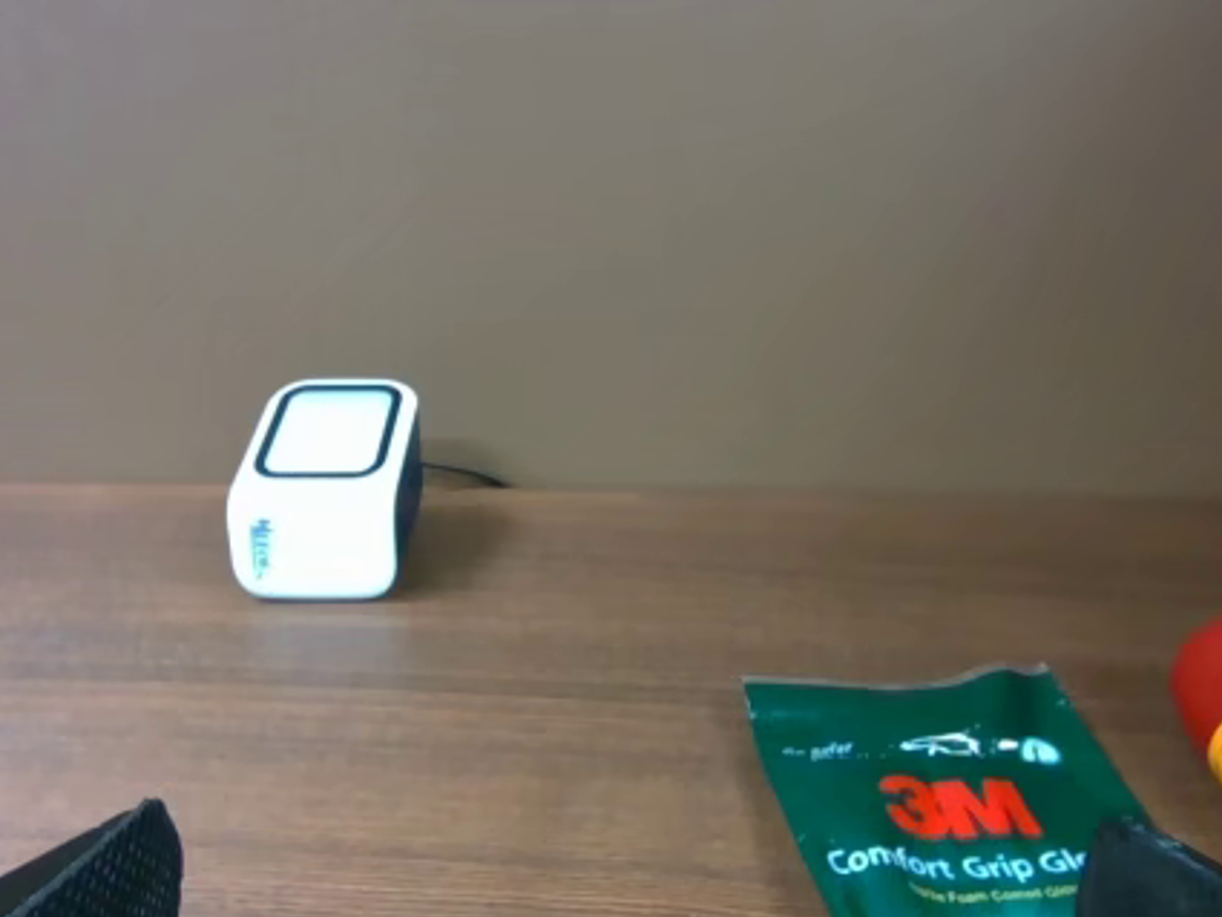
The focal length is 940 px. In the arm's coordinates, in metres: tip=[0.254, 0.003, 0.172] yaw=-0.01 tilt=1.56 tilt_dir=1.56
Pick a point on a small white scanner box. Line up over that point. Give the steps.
Small white scanner box: pixel (329, 478)
Spot straight below the gripper: below the picture
Error right in the picture ≈ -0.163 m
Error up in the picture ≈ 0.384 m
Picture right, in the arm's axes = (cos(yaw), sin(yaw)) = (cos(-0.01), sin(-0.01)) = (1.000, -0.010)
Picture up, in the arm's axes = (-sin(yaw), cos(yaw)) = (0.010, 1.000)
Move = error right × picture right + error up × picture up = -0.163 × (1.000, -0.010) + 0.384 × (0.010, 1.000) = (-0.159, 0.386) m
Target = tip + move = (0.254, 0.003) + (-0.159, 0.386) = (0.095, 0.389) m
Length of the move = √((-0.159)² + 0.386²) = 0.417 m
Lined up before moving (within 0.02 m)? 0.417 ≥ 0.02, so no
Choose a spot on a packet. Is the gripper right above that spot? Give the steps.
Packet: pixel (947, 786)
Spot straight below the gripper: below the picture
Error right in the picture ≈ 0.122 m
Error up in the picture ≈ 0.208 m
Picture right, in the arm's axes = (cos(yaw), sin(yaw)) = (cos(-0.01), sin(-0.01)) = (1.000, -0.010)
Picture up, in the arm's axes = (-sin(yaw), cos(yaw)) = (0.010, 1.000)
Move = error right × picture right + error up × picture up = 0.122 × (1.000, -0.010) + 0.208 × (0.010, 1.000) = (0.124, 0.207) m
Target = tip + move = (0.254, 0.003) + (0.124, 0.207) = (0.378, 0.210) m
Length of the move = √(0.124² + 0.207²) = 0.241 m
Lined up (within 0.02 m)? 0.241 ≥ 0.02, so no
